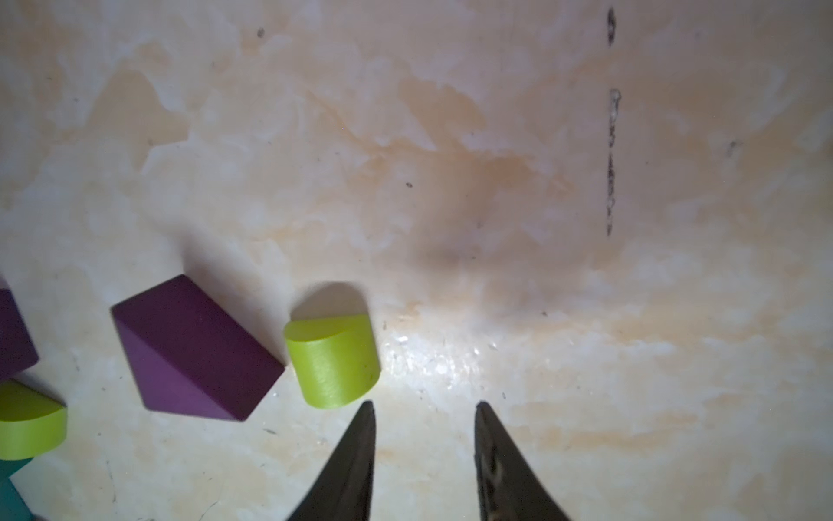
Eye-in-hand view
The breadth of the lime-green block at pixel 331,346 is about 3 centimetres.
